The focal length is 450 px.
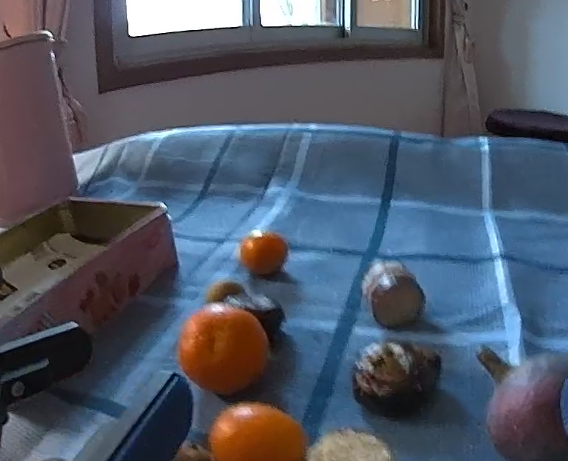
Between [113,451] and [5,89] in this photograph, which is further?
[5,89]

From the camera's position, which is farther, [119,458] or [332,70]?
[332,70]

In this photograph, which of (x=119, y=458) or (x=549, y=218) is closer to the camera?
(x=119, y=458)

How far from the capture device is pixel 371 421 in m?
0.198

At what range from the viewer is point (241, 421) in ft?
0.553

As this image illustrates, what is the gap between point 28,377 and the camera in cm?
12.0

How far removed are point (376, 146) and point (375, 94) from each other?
5.449 ft

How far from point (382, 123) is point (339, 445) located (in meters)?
2.107

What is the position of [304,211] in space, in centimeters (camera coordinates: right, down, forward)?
(2.0, -1.9, 43.9)

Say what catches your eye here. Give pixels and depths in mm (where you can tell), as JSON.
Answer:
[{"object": "purple fruit", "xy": [525, 415], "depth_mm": 141}, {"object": "open pink tin", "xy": [52, 273]}, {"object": "pink kettle", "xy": [4, 126], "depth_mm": 464}]

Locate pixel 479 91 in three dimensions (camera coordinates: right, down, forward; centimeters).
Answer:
(116.9, -87.2, 247.9)

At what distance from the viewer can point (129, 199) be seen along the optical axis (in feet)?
1.699

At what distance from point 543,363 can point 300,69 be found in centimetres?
169.1

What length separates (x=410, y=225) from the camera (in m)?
0.399

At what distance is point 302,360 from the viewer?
24.5cm

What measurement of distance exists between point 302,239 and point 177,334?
0.153 m

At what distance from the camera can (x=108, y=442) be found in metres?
0.080

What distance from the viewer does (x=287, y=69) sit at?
165.1 cm
